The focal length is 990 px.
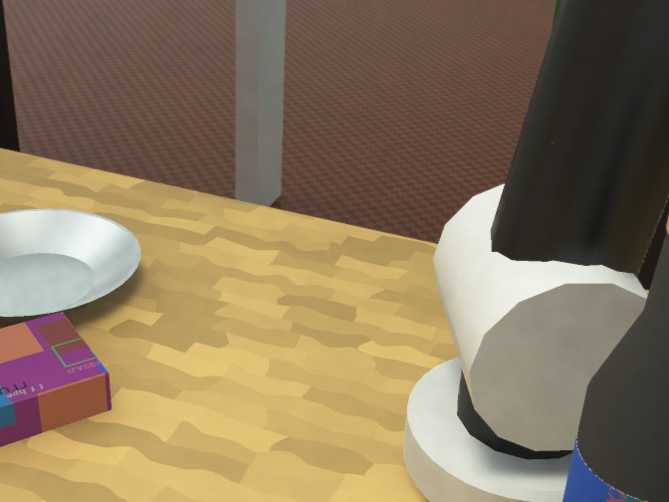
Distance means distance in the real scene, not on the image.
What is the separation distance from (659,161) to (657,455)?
0.136 metres

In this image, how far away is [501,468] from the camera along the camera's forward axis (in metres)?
0.499

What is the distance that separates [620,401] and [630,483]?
32mm

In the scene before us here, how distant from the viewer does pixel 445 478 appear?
0.504 m

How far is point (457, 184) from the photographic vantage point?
271.8cm

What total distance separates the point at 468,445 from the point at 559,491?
5.3 cm

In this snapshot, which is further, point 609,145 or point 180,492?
point 180,492

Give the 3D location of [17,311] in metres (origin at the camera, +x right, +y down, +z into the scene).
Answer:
(-0.209, 0.040, 0.659)

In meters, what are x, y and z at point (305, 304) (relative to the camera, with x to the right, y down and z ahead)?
(-0.020, 0.037, 0.691)

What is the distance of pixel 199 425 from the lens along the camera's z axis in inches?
22.51

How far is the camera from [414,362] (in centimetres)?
63.7

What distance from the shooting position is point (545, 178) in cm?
44.4

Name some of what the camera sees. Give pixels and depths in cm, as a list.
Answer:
- box (14,382): 55.4 cm
- plate (27,263): 71.3 cm

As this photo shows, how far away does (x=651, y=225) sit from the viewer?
452mm

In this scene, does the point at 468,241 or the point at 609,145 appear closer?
the point at 609,145

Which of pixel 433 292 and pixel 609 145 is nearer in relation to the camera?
pixel 609 145

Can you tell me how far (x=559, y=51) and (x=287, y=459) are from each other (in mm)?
267

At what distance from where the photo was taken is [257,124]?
235.2 centimetres
